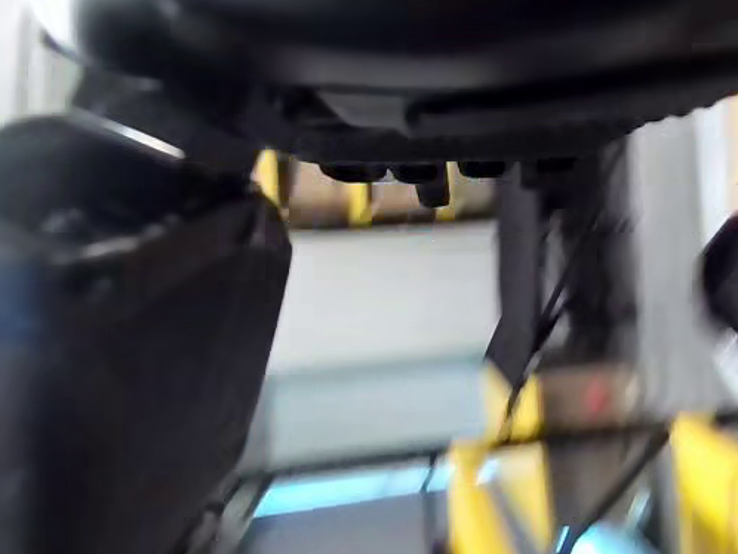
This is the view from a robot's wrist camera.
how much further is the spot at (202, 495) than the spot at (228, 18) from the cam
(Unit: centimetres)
2.2 centimetres, approximately.

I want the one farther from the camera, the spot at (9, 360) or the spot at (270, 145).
The spot at (270, 145) lies farther out.

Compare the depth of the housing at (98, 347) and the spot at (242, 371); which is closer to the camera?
Pretty sure it's the housing at (98, 347).

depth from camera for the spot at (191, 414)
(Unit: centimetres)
The spot at (191, 414) sits about 5.8 centimetres away.

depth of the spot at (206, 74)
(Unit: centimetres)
It's roughly 5.0 centimetres from the lens.

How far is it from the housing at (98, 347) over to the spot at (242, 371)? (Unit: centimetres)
2.3 centimetres

